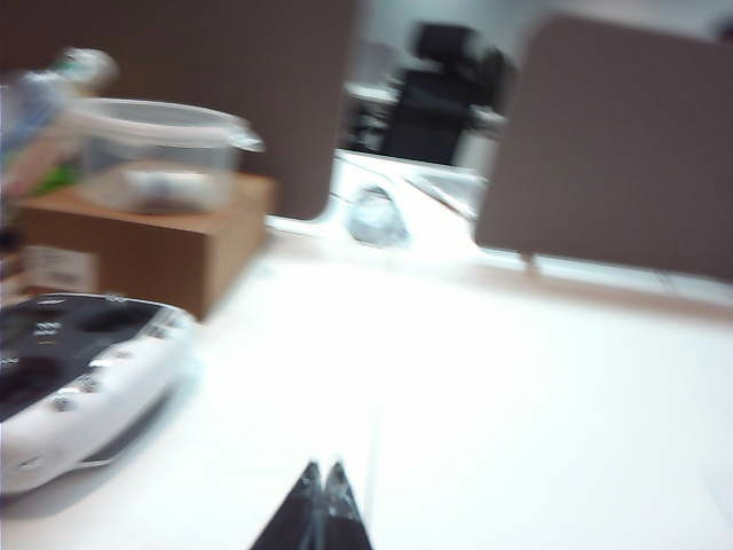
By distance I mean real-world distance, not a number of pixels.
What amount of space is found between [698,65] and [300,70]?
1.558ft

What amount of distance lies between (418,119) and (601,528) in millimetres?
2143

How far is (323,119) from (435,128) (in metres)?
1.744

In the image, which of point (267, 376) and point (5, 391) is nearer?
point (5, 391)

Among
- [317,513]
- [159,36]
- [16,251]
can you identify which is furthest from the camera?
[159,36]

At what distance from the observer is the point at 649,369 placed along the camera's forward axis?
0.540 metres

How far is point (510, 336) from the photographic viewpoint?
0.567 m

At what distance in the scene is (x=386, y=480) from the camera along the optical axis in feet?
1.134

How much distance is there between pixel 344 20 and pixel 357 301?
330 mm

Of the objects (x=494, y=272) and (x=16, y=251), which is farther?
(x=494, y=272)

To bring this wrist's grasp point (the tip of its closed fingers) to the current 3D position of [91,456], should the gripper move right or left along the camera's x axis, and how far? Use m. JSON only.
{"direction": "left", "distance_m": 0.158}

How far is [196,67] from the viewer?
63.6cm

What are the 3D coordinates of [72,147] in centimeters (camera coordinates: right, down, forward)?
(-27.7, -11.8, 47.8)

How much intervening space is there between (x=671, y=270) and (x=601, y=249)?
107 millimetres

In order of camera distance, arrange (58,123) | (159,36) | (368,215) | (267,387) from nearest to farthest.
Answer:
(267,387)
(58,123)
(159,36)
(368,215)

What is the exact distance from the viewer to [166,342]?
0.361 meters

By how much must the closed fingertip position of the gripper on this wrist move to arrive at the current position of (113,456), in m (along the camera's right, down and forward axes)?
(-0.154, 0.074, 0.230)

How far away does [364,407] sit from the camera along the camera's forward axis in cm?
41.4

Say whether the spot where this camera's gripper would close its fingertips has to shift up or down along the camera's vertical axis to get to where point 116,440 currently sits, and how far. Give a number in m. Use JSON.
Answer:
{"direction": "down", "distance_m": 0.064}

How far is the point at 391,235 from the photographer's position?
772mm

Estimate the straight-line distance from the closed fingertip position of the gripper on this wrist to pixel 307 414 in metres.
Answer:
0.312

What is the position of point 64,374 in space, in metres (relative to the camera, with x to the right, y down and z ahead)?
(-0.187, 0.059, 0.314)

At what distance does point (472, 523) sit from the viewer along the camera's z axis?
323mm

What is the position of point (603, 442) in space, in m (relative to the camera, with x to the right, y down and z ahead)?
(0.180, 0.133, 0.416)

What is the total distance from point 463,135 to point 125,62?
186.3 centimetres

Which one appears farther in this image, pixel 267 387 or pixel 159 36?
pixel 159 36

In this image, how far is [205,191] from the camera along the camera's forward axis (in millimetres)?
507
